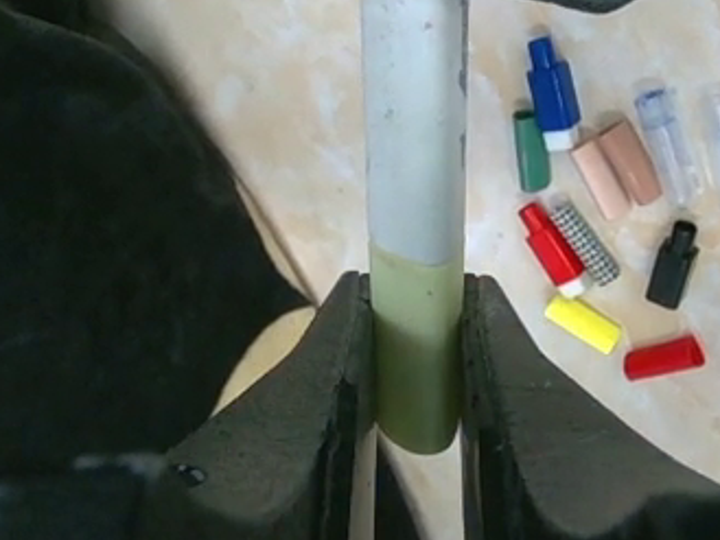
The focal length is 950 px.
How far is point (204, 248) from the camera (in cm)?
43.5
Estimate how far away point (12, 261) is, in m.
0.382
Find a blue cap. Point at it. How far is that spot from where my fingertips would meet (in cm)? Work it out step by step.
Where the fingertips would meet: pixel (422, 304), depth ≈ 14.9 cm
Blue cap: pixel (552, 81), depth ≈ 34.2 cm
Ahead = object depth - fingertip depth = 34.2 - 14.9 = 19.3 cm
Right of the fingertips ≈ 4.7 cm
Down from the fingertips ≈ -5.5 cm
Distance = sqrt(ahead^2 + right^2 + down^2) = sqrt(19.3^2 + 4.7^2 + (-5.5)^2) = 20.6 cm
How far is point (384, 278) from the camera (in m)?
0.120
